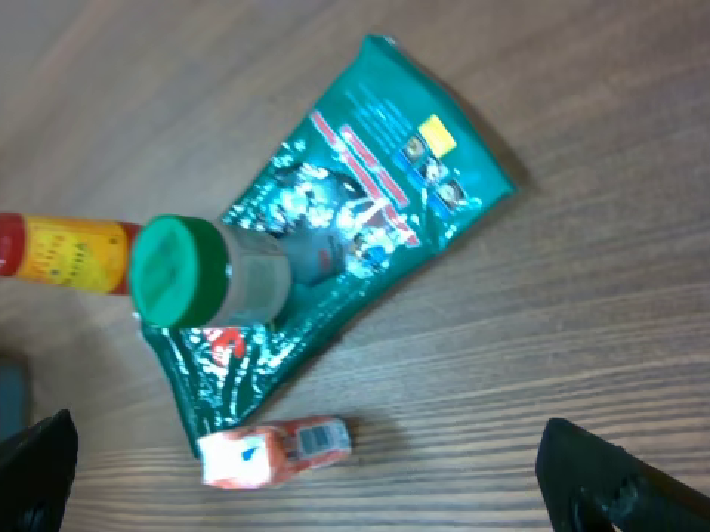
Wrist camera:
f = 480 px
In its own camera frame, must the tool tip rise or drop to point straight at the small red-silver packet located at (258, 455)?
down
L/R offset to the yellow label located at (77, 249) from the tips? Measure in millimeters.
167 mm left
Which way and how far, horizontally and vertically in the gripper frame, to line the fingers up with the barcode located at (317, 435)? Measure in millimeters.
5 mm right, then 128 mm down
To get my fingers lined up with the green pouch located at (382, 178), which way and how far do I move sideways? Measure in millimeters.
42 mm right
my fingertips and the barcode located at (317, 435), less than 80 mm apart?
no
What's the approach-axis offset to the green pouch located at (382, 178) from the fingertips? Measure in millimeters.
200 mm
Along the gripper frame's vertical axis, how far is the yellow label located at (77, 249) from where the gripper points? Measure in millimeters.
61 mm down
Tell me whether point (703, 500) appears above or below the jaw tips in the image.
below
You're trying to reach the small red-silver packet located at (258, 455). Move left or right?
left
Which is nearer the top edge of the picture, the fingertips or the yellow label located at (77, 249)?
the yellow label located at (77, 249)
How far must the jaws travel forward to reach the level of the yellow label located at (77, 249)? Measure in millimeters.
245 mm
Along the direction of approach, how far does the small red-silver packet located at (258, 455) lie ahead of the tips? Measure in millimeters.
110 mm
